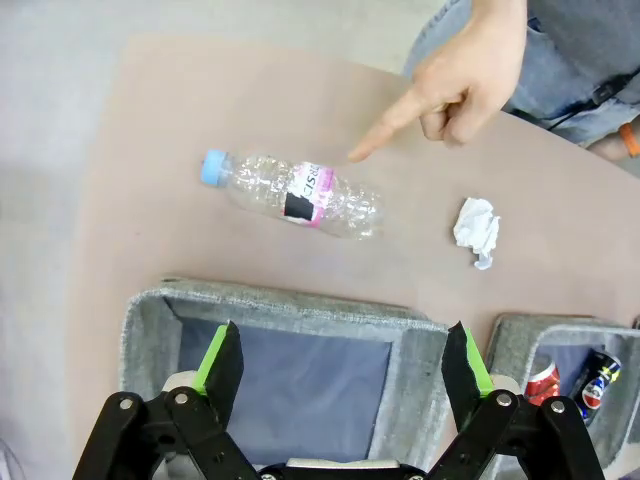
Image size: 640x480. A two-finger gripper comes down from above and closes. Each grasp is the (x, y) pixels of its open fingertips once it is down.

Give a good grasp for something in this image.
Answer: [[446, 211], [499, 237]]

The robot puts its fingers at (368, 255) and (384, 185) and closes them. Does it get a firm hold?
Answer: No

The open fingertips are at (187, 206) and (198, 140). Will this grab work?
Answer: No

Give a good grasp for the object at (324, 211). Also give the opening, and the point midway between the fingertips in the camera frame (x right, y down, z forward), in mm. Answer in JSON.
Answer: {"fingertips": [[286, 233], [306, 156]], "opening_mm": 78, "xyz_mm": [-26, -49, 347]}

